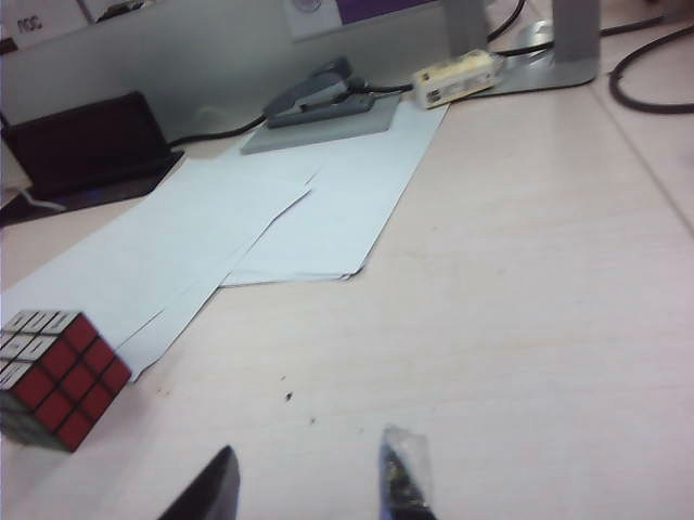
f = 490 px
the cube @ (54, 376) distance from fingertips (cm) ... 23.8
